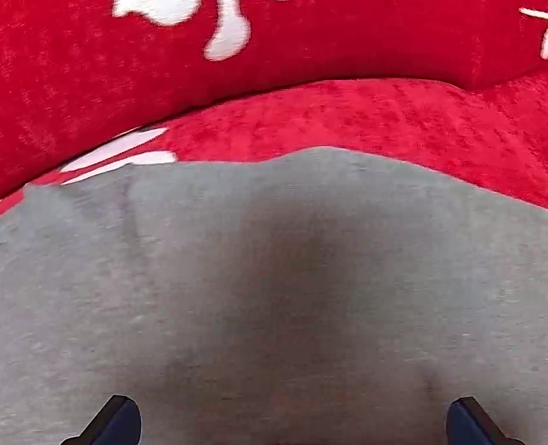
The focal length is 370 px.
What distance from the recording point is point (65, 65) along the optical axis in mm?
208

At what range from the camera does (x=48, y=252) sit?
20.7cm

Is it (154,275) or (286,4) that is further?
(286,4)

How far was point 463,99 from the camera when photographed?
0.274m

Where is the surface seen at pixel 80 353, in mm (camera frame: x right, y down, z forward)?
(-96, 60, 155)

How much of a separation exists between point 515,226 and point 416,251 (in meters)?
0.062

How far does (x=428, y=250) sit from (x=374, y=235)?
1.01 inches

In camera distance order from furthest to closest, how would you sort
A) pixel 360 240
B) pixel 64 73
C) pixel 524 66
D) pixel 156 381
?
pixel 524 66 → pixel 64 73 → pixel 360 240 → pixel 156 381

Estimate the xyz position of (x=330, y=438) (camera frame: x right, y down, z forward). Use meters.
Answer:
(0.020, 0.077, 0.116)

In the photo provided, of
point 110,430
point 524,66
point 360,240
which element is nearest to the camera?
point 110,430

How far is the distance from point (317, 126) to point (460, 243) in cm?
12.8

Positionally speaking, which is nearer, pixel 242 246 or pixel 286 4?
pixel 242 246

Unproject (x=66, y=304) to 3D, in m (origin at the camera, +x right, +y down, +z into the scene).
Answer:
(-0.114, 0.040, 0.177)

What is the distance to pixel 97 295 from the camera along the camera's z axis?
0.175 metres

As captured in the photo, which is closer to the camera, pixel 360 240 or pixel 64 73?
pixel 360 240

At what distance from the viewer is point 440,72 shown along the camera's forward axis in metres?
0.282

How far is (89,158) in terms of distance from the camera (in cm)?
28.8

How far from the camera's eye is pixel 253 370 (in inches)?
5.32

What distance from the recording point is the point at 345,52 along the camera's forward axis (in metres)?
0.253

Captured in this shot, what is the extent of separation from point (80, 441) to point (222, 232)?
0.120 m

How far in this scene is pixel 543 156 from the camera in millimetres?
237

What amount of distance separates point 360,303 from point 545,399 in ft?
0.301

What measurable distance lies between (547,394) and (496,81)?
29.6 cm
